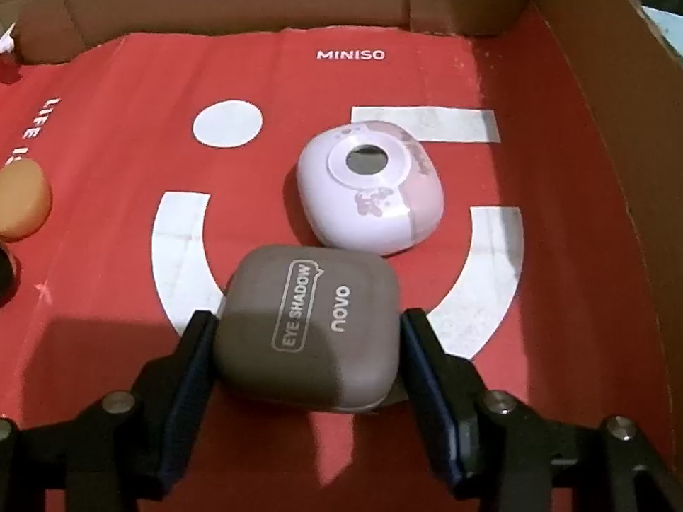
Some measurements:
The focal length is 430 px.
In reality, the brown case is 4.6 centimeters wide.
